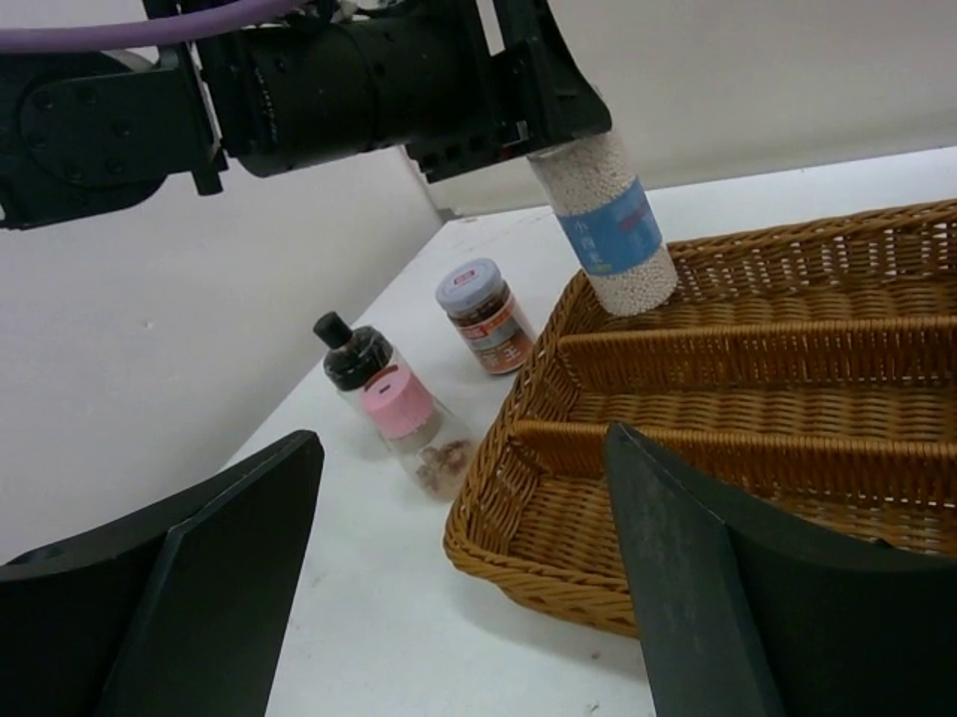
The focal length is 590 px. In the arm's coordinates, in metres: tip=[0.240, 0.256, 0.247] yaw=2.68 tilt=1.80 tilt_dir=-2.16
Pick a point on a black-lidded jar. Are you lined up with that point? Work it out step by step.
Black-lidded jar: at (355, 353)
Going straight down, the gripper lands: below the picture
Error right in the picture ~ -0.168 m
Error up in the picture ~ 0.296 m
Picture right, in the arm's axes = (cos(yaw), sin(yaw)) = (cos(2.68), sin(2.68)) = (-0.895, 0.445)
Picture up, in the arm's axes = (-sin(yaw), cos(yaw)) = (-0.445, -0.895)
Move = error right * picture right + error up * picture up = -0.168 * (-0.895, 0.445) + 0.296 * (-0.445, -0.895) = (0.019, -0.340) m
New position = tip + move = (0.240, 0.256) + (0.019, -0.340) = (0.259, -0.084) m
Distance to move = sqrt(0.019**2 + (-0.340)**2) = 0.341 m
Lined up (within 0.02 m)? 0.341 >= 0.02, so no
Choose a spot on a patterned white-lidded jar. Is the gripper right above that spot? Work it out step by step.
Patterned white-lidded jar: at (479, 311)
Going straight down, the gripper lands: below the picture
Error right in the picture ~ -0.069 m
Error up in the picture ~ 0.332 m
Picture right, in the arm's axes = (cos(yaw), sin(yaw)) = (cos(2.68), sin(2.68)) = (-0.895, 0.445)
Picture up, in the arm's axes = (-sin(yaw), cos(yaw)) = (-0.445, -0.895)
Move = error right * picture right + error up * picture up = -0.069 * (-0.895, 0.445) + 0.332 * (-0.445, -0.895) = (-0.086, -0.328) m
New position = tip + move = (0.240, 0.256) + (-0.086, -0.328) = (0.154, -0.072) m
Distance to move = sqrt((-0.086)**2 + (-0.328)**2) = 0.339 m
Lined up (within 0.02 m)? 0.339 >= 0.02, so no
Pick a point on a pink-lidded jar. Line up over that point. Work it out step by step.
Pink-lidded jar: at (405, 421)
Going straight down, the gripper lands: below the picture
Error right in the picture ~ -0.127 m
Error up in the picture ~ 0.214 m
Picture right, in the arm's axes = (cos(yaw), sin(yaw)) = (cos(2.68), sin(2.68)) = (-0.895, 0.445)
Picture up, in the arm's axes = (-sin(yaw), cos(yaw)) = (-0.445, -0.895)
Move = error right * picture right + error up * picture up = -0.127 * (-0.895, 0.445) + 0.214 * (-0.445, -0.895) = (0.018, -0.248) m
New position = tip + move = (0.240, 0.256) + (0.018, -0.248) = (0.258, 0.008) m
Distance to move = sqrt(0.018**2 + (-0.248)**2) = 0.249 m
Lined up before moving (within 0.02 m)? 0.249 >= 0.02, so no
